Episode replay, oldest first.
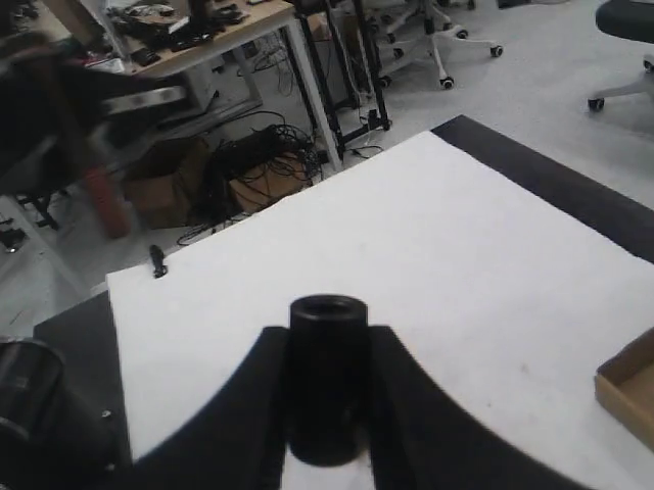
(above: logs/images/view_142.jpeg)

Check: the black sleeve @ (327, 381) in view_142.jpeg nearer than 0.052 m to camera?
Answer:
no
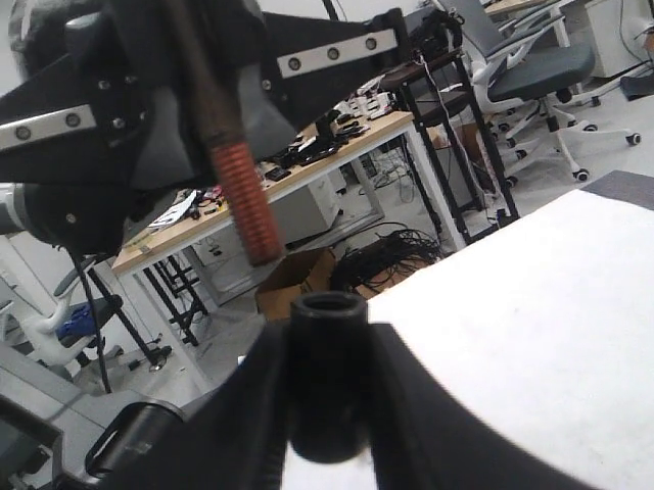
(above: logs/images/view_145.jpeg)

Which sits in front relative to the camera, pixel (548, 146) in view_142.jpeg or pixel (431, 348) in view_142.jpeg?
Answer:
It's pixel (431, 348) in view_142.jpeg.
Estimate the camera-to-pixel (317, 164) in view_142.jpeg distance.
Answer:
The depth is 2.21 m.
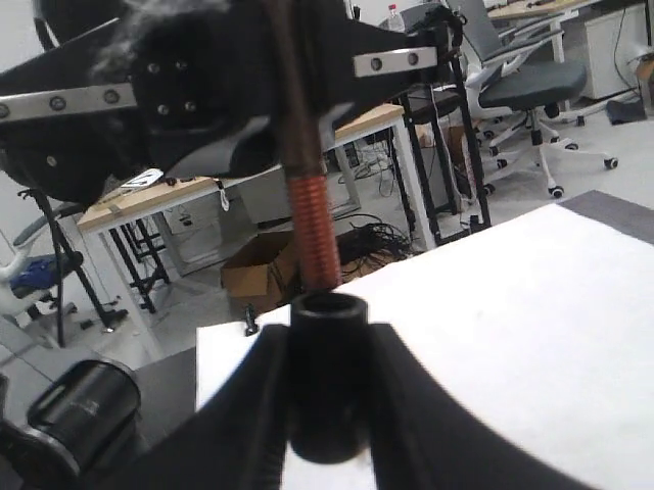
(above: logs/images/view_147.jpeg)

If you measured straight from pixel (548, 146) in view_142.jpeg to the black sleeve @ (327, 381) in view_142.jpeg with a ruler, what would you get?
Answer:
About 2.05 m apart.
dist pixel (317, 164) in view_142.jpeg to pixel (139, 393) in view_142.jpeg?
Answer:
Around 1.67 m.
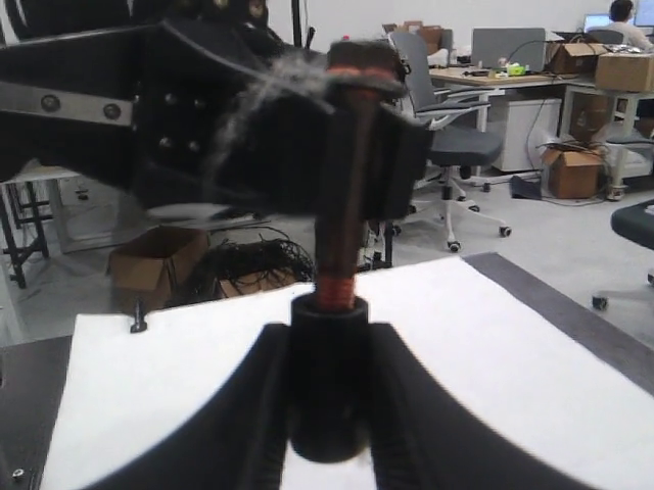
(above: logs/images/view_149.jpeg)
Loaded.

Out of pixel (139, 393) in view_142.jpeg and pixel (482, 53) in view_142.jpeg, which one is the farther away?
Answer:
Pixel (482, 53) in view_142.jpeg, by depth.
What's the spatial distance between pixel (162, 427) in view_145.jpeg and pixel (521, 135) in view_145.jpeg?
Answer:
About 3.10 m, straight-line.
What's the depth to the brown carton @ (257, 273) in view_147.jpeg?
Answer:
The camera is 2.06 m from the brown carton @ (257, 273) in view_147.jpeg.
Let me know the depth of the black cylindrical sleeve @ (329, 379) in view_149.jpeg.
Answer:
I'd estimate 0.11 m.
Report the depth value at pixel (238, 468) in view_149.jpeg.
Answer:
Approximately 0.06 m.
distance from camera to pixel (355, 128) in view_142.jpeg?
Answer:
2.45 m from the camera.
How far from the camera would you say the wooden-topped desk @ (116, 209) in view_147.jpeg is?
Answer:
Estimated at 1.70 m.
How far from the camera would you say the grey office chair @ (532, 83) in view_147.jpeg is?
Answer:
About 2.47 m from the camera.
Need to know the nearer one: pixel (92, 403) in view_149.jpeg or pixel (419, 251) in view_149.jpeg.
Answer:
Pixel (92, 403) in view_149.jpeg is closest.
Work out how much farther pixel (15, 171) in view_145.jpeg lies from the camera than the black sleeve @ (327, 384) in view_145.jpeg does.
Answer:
Pixel (15, 171) in view_145.jpeg is 0.06 m farther back.
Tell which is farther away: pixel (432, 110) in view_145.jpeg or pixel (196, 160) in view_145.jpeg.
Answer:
The more distant is pixel (432, 110) in view_145.jpeg.
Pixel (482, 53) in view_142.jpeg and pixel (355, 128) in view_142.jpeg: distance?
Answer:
Roughly 0.87 m in a straight line.
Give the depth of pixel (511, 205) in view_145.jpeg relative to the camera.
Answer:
I'd estimate 2.30 m.
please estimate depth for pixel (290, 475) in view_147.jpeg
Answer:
I'd say 0.48 m.
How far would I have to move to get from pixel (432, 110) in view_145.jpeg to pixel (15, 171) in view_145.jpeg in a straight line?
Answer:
I'd say 2.05 m.
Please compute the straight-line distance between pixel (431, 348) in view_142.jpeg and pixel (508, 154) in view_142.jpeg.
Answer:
Best guess: 0.37 m.
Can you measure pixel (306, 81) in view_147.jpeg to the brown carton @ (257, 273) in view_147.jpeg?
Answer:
Around 1.99 m.
